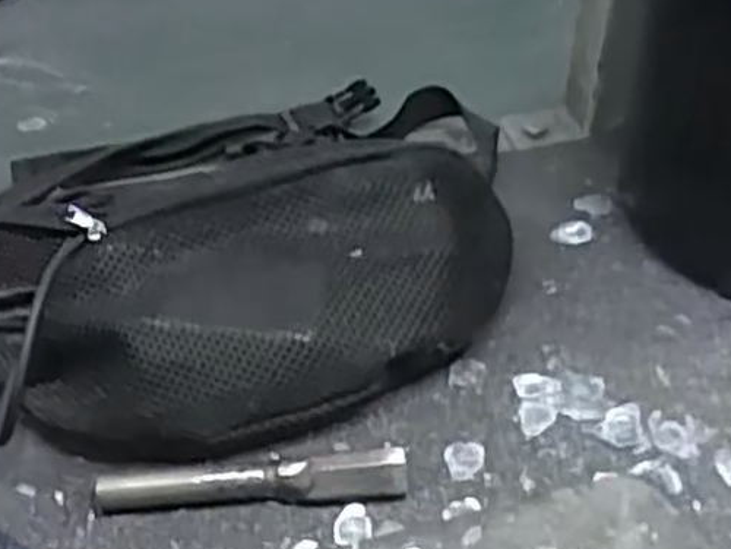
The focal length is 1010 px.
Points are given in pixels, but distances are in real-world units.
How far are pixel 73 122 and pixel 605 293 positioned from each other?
38.7cm

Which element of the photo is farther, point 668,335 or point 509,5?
point 509,5

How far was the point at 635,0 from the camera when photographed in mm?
557

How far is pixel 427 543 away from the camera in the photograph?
393mm

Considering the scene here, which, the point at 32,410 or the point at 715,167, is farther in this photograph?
the point at 715,167

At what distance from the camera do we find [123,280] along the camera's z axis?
0.462m

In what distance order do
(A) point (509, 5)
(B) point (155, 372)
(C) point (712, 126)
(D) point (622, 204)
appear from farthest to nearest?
1. (A) point (509, 5)
2. (D) point (622, 204)
3. (C) point (712, 126)
4. (B) point (155, 372)

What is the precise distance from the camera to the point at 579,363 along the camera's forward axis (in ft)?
1.643

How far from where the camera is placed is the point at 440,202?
20.20 inches

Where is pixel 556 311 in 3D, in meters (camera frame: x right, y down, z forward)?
(0.096, 0.019, 0.533)

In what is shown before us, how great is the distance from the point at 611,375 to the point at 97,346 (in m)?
0.243

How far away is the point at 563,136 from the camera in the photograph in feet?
2.113

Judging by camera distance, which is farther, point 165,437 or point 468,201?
point 468,201

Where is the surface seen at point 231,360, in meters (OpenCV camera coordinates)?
(-0.060, 0.039, 0.447)

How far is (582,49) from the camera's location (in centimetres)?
63.9

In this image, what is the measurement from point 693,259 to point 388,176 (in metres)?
0.170

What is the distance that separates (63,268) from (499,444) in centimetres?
21.6

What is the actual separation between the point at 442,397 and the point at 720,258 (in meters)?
0.166

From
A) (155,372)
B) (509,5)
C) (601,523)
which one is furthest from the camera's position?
(509,5)

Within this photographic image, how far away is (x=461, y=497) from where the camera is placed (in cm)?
44.7

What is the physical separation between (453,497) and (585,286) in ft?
0.514

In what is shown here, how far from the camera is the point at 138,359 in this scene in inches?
17.48

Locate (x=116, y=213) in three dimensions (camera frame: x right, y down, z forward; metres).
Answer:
(-0.120, -0.030, 0.474)
